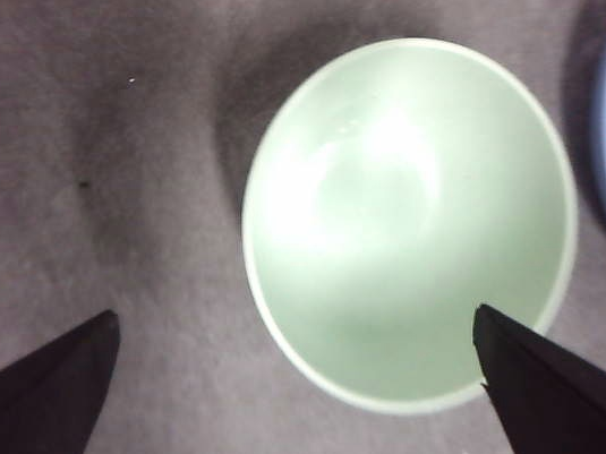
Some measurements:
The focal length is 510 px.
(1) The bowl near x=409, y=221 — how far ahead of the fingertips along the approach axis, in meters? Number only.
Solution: 0.118
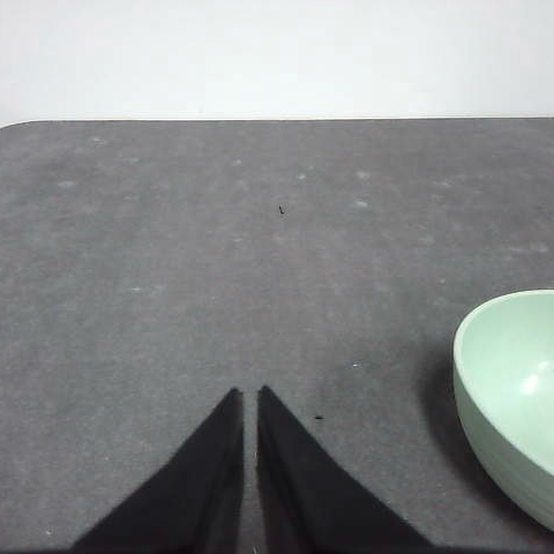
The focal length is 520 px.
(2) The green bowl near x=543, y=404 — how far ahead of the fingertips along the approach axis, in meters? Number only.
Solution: 0.124
